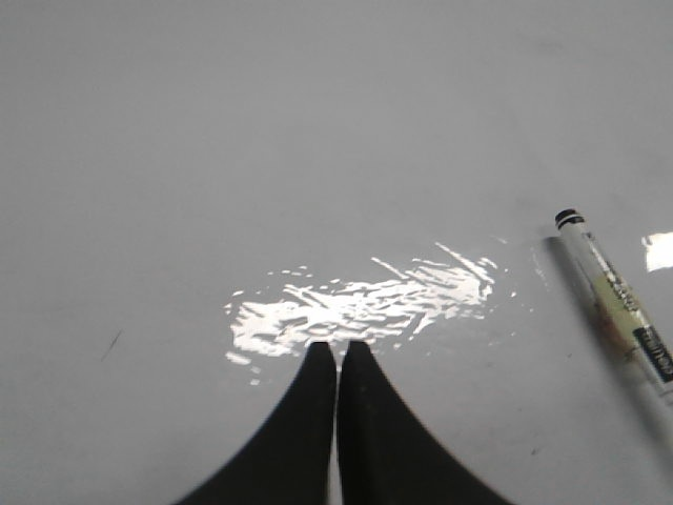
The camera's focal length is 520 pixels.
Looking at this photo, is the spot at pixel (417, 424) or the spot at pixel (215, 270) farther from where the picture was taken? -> the spot at pixel (215, 270)
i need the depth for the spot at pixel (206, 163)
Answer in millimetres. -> approximately 316 mm
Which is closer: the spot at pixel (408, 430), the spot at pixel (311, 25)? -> the spot at pixel (408, 430)
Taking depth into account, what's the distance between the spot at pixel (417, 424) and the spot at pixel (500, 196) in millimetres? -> approximately 273 mm
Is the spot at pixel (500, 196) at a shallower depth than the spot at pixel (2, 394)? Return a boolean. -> false
